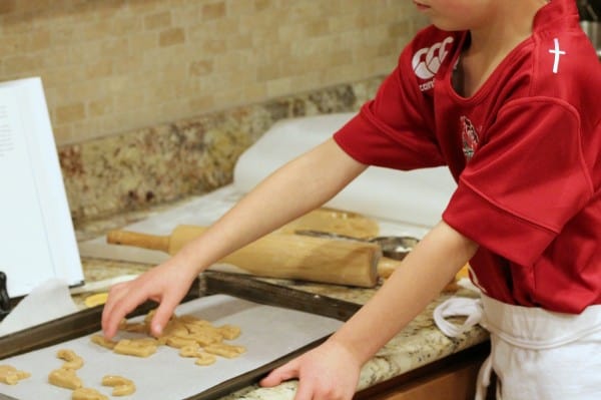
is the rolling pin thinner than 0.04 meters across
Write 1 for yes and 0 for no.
0
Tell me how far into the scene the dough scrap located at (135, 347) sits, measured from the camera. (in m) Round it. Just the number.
2.1
